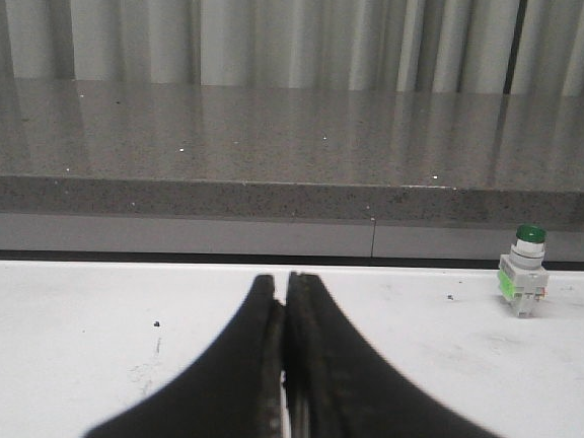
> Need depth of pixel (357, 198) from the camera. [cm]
Maybe 51.4 cm.
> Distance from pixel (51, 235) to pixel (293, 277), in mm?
It comes to 493 mm.
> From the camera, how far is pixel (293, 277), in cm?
11.9 cm, roughly.
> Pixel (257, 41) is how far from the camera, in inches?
Estimated at 43.1 in.
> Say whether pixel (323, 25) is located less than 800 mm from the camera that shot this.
no
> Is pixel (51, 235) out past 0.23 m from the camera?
yes
